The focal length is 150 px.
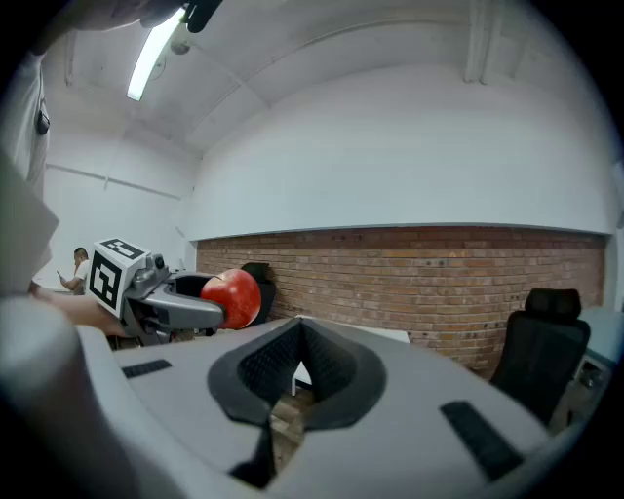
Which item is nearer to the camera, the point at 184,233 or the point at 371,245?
the point at 371,245

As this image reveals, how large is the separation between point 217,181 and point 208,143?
127.4cm

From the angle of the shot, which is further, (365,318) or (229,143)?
(229,143)

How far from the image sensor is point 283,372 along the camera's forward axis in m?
0.08

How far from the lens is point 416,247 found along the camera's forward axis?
2.647 feet

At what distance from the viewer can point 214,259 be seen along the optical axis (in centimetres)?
178.0

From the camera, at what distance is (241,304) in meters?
0.16

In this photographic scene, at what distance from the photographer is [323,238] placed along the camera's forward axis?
1.10 meters

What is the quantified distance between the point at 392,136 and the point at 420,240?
72.6 centimetres

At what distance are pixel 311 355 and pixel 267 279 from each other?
1288 millimetres

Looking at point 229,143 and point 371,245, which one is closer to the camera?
point 371,245

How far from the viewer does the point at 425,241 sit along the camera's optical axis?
78.3 centimetres

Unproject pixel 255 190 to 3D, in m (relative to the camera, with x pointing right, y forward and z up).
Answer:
(-0.506, 1.297, 0.558)

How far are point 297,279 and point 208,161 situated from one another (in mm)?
2581

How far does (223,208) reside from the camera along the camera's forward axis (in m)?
1.53

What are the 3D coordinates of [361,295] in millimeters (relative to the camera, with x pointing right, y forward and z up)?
(349, 936, -314)

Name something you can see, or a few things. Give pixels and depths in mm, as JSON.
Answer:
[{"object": "apple", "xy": [231, 297], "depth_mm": 158}]

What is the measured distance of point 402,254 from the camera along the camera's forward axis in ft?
2.77
